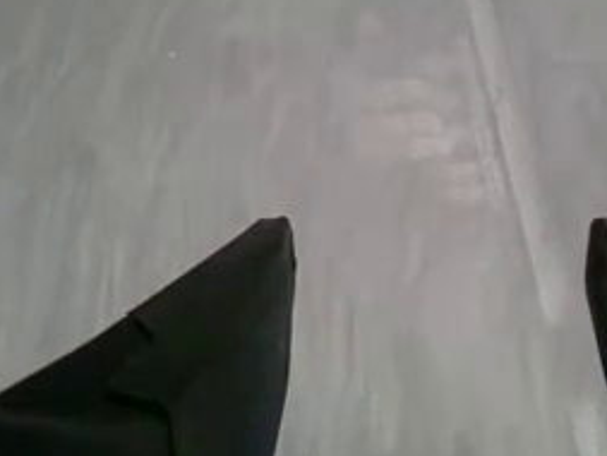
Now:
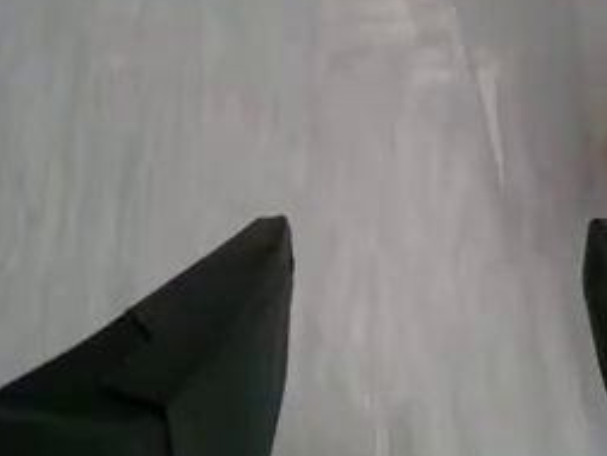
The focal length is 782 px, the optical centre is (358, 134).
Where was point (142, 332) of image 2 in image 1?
on the gripper
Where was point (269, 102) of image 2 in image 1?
[338, 309]
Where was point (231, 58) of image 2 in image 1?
hidden
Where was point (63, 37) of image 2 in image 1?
[46, 211]
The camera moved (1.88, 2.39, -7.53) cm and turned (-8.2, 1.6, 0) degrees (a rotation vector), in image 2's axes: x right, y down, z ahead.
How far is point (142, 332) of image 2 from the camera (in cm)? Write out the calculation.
Match in image 1: it moves with the camera, so can't triangulate
Estimated depth ≈ 7.3 cm
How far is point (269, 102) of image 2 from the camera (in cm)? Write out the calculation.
Match in image 1: (338, 309)
Lens distortion: small
Corrected for the turn = (338, 309) rotated by (8.2, -1.6, 0) degrees = (317, 194)
Shift in y = 194 - 102 = 92 px
Pixels from centre = 194 - 134 = 60 px
Depth = (focal length * move down - pixels from centre * move ahead) / shift = (782 * 2.39 - 60 * (-7.53)) / 92 = (1868.98 - (-451.8)) / 92 = 2320.78 / 92 = 25.2 cm
